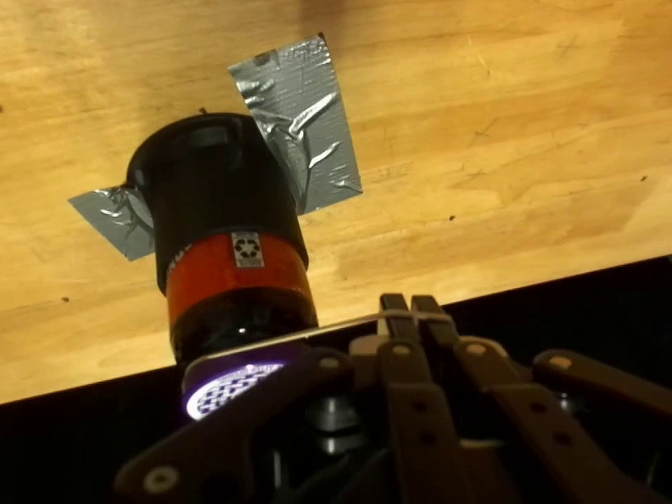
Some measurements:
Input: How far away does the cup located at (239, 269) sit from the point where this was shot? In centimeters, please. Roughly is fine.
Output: I'd say 23 centimeters.
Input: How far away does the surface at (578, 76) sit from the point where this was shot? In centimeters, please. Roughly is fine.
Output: I'd say 31 centimeters.
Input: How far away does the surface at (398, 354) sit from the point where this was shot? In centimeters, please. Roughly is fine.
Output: I'd say 12 centimeters.
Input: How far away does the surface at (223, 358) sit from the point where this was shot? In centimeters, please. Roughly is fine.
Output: I'd say 21 centimeters.
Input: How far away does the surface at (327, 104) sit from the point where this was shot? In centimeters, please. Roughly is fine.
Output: I'd say 28 centimeters.
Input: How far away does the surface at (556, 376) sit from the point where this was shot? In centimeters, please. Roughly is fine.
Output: I'd say 11 centimeters.
